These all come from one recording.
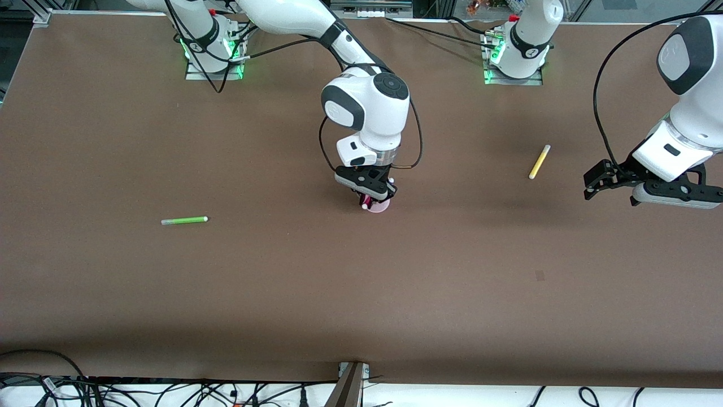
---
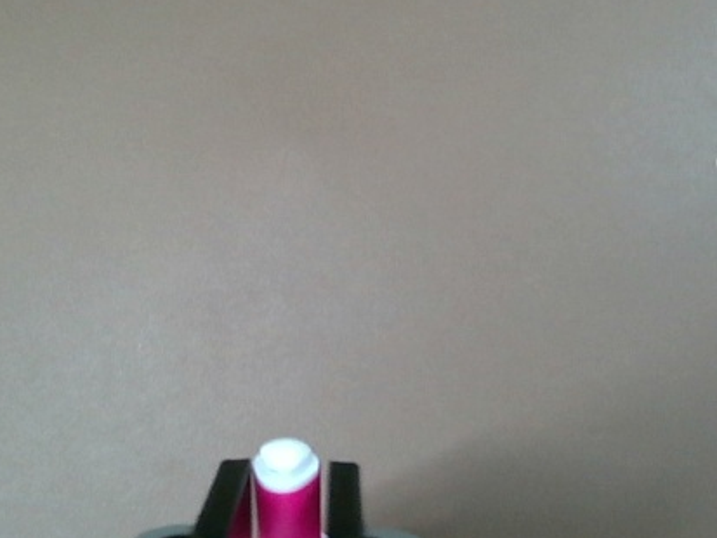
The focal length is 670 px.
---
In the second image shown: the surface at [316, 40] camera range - 13 inches.
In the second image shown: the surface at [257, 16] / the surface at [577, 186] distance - 7 inches.
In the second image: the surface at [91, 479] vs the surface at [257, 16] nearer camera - The surface at [91, 479].
